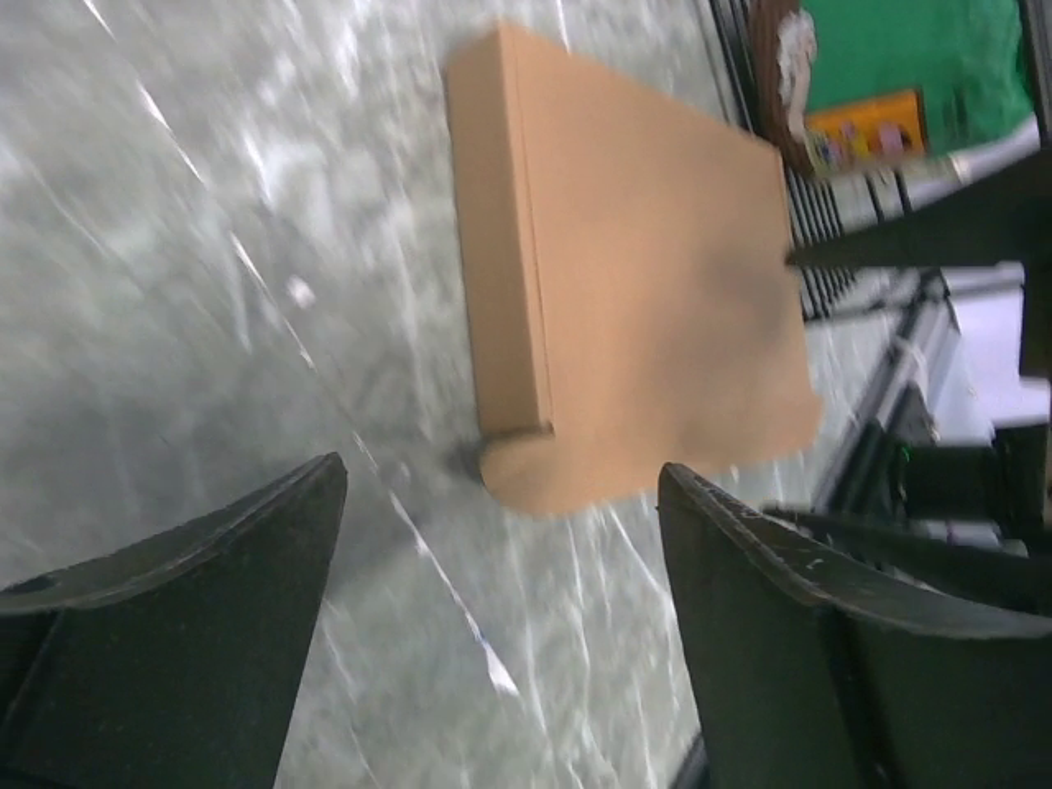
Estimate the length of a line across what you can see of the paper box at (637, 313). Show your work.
True size ~ 15.8 cm
Opposite edges: (615, 70), (654, 488)
Size in pixels = sqrt((654 - 615)**2 + (488 - 70)**2) = 420 px
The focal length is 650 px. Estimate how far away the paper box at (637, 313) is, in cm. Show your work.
Depth = focal length * true size / size in pixels = 650 * 15.8 / 420 = 24.5 cm
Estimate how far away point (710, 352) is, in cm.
27.0
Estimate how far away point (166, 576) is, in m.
0.08
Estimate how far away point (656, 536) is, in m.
0.29
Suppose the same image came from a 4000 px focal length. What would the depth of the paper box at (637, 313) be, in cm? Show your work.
Depth = focal length * true size / size in pixels = 4000 * 15.8 / 420 = 150.5 cm
